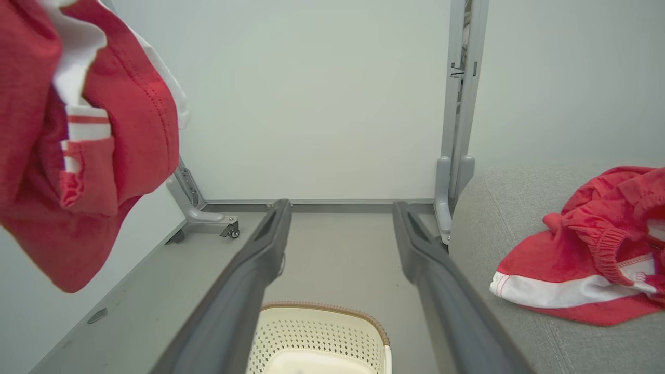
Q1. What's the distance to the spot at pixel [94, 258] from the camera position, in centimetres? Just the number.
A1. 17.7

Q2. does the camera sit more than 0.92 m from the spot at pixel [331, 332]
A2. No

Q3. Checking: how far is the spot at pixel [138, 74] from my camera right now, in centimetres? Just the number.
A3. 15.5

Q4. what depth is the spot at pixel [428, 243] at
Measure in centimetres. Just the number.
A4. 8.6

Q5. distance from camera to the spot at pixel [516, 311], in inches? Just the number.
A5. 11.7

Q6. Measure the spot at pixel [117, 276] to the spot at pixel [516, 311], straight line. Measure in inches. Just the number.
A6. 39.7

